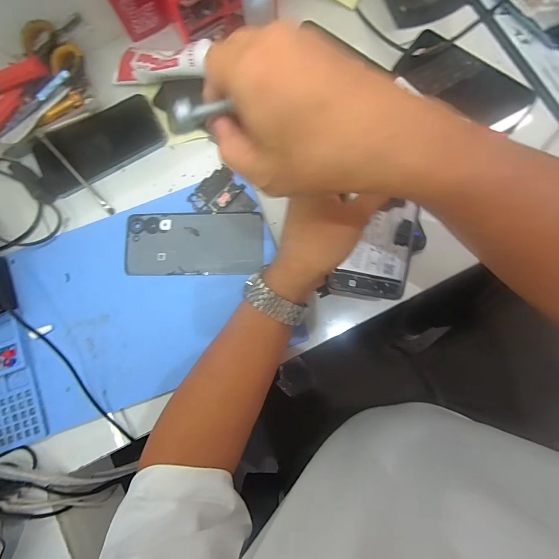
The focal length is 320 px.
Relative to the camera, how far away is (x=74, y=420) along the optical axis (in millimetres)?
341

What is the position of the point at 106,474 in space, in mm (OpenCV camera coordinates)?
(-202, 228, 365)

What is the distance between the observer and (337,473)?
0.997 feet

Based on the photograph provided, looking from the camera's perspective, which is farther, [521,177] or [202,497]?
[202,497]

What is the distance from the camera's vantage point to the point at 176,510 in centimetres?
24.9

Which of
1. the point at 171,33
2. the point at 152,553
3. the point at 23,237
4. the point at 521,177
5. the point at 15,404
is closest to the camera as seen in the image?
the point at 521,177

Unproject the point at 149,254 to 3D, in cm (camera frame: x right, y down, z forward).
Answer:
(-15.2, -2.9, 36.7)

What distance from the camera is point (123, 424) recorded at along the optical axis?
0.35 m

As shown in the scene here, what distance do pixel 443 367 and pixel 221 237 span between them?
0.46 m

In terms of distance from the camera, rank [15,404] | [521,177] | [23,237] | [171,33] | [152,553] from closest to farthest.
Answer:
[521,177], [152,553], [15,404], [23,237], [171,33]

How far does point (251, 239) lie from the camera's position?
1.200ft

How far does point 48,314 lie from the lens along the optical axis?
36.1 cm

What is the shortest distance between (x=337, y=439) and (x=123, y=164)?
434mm

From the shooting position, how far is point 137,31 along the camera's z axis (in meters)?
0.41

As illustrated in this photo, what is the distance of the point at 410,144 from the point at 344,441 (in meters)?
0.34

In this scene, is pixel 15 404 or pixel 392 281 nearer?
pixel 392 281

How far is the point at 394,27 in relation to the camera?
0.41m

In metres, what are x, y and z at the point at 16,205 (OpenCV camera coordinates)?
(-0.340, -0.096, 0.403)

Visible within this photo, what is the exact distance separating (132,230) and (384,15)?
1.366 ft

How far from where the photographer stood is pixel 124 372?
0.35 meters

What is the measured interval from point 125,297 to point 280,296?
0.660 ft

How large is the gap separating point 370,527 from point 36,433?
0.35 meters

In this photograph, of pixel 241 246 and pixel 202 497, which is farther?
pixel 241 246
